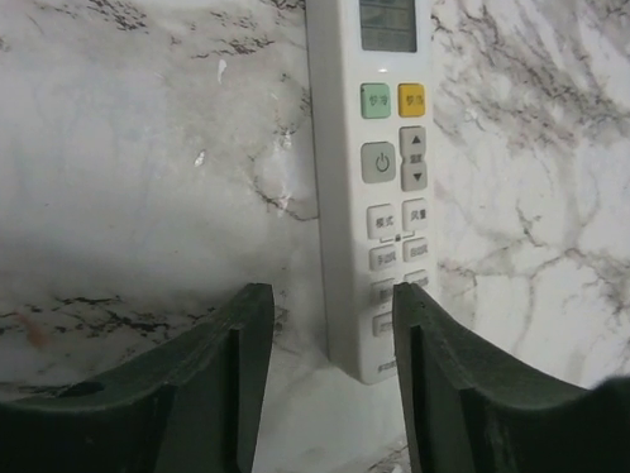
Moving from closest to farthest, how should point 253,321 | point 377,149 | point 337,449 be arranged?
point 253,321
point 377,149
point 337,449

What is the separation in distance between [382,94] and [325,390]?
0.333 feet

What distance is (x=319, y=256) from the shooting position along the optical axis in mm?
166

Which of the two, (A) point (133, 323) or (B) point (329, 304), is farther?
(B) point (329, 304)

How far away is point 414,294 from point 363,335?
35mm

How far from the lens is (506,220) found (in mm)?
213

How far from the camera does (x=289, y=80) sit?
0.151 m

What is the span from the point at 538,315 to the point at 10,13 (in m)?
0.232

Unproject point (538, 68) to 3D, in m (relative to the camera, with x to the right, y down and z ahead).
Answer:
(0.098, -0.074, 0.211)

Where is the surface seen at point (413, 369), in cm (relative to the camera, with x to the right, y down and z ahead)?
(2.2, 2.9, 10.8)

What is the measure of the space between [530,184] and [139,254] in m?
0.169

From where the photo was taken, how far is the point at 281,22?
14.7 cm

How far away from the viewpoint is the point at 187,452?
78 mm

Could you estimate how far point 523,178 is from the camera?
215mm

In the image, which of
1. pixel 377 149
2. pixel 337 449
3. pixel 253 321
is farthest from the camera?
pixel 337 449

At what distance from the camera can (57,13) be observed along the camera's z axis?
11.9cm

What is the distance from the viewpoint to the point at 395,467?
7.82 inches

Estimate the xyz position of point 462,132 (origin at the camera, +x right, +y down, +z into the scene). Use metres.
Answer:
(0.058, -0.041, 0.192)

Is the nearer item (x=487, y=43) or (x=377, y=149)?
(x=377, y=149)

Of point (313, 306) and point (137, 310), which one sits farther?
point (313, 306)

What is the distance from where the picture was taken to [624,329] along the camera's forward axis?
0.933ft
